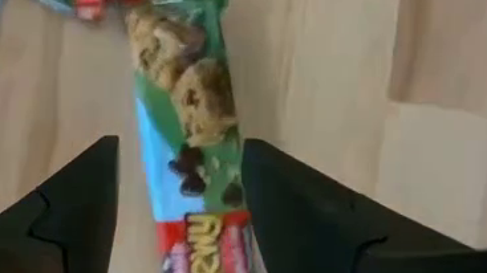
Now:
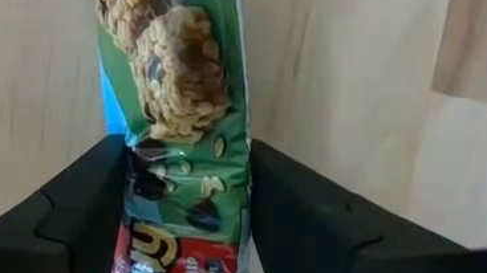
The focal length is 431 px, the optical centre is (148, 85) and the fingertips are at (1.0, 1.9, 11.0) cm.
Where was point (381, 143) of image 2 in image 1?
[353, 138]
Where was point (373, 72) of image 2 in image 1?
[343, 87]
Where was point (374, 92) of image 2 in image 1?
[345, 101]
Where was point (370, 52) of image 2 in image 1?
[340, 73]
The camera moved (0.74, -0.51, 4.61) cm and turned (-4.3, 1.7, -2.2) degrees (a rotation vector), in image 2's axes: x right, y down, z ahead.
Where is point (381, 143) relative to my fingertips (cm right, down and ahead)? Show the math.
In image 1: (353, 138)
Lens distortion: small
With the camera's turn undone = (353, 138) rotated by (4.3, -1.7, 2.2) degrees = (335, 112)
Parallax in x = 335 - 381 = -46 px
Pixels from centre = 335 - 148 = 187 px
Depth = (focal length × move right - pixels from centre × move ahead) / parallax = (431 × 0.74 - 187 × 4.61) / (-46) = (318.94 - 862.07) / (-46) = -543.13 / (-46) = 11.8 cm
Right of the camera = (x - centre x) × depth / focal length = (381 - 148) × 11.8 / 431 = 6.4 cm
Down from the camera = (y - centre y) × depth / focal length = (143 - 85) × 11.8 / 431 = 1.6 cm
Offset = (right, down, depth) - fingertips = (6.4, 1.6, 11.8) - (1.0, 1.9, 11.0) = (5.4, -0.3, 0.8) cm
Is that point where the fingertips would close? no
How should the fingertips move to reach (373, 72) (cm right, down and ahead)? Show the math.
In image 1: (343, 87)
Lens distortion: small
With the camera's turn undone = (343, 87) rotated by (4.3, -1.7, 2.2) degrees = (329, 62)
Parallax in x = 329 - 373 = -44 px
Pixels from centre = 329 - 148 = 181 px
Depth = (focal length × move right - pixels from centre × move ahead) / parallax = (431 × 0.74 - 181 × 4.61) / (-44) = (318.94 - 834.41) / (-44) = -515.47 / (-44) = 11.7 cm
Right of the camera = (x - centre x) × depth / focal length = (373 - 148) × 11.7 / 431 = 6.1 cm
Down from the camera = (y - centre y) × depth / focal length = (72 - 85) × 11.7 / 431 = -0.4 cm
Offset = (right, down, depth) - fingertips = (6.1, -0.4, 11.7) - (1.0, 1.9, 11.0) = (5.1, -2.3, 0.7) cm
Is that point where the fingertips would close? no
